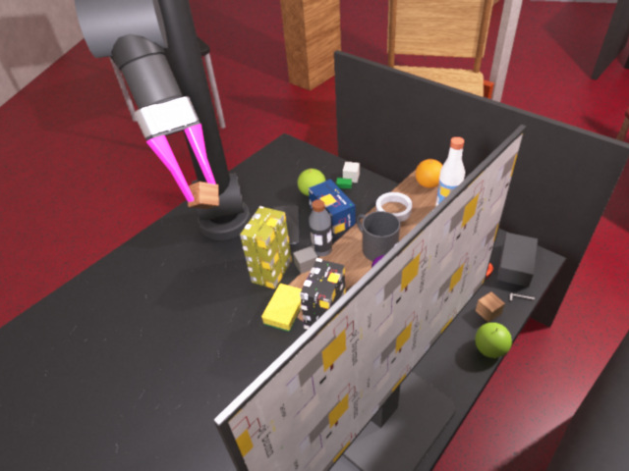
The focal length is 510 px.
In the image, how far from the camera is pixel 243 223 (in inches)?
53.19

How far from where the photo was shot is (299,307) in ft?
3.799

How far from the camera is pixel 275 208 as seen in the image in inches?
55.87

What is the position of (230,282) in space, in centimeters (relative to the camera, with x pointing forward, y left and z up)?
(125.2, 20.5, -11.4)

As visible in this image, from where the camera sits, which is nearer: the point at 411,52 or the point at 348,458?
the point at 348,458

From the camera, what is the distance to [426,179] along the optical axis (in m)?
1.401

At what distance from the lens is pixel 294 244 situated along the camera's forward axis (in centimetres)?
132.3

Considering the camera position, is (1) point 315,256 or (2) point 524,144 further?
(2) point 524,144

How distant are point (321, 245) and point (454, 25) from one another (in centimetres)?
137.5

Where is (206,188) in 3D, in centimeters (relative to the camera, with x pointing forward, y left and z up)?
(88.8, 18.6, 8.1)

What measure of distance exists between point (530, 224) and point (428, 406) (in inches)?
33.99

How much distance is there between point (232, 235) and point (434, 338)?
640mm

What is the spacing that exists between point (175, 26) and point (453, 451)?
54.26 inches

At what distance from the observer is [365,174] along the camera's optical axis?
151.4 cm

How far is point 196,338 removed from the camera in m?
1.143

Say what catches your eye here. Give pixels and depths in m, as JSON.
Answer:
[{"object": "monitor", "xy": [376, 346], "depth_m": 0.694}, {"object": "cube", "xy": [351, 171], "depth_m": 1.463}, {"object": "box", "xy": [334, 205], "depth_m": 1.316}, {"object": "bottle", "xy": [451, 170], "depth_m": 1.248}]

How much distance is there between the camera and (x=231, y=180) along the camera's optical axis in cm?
129.8
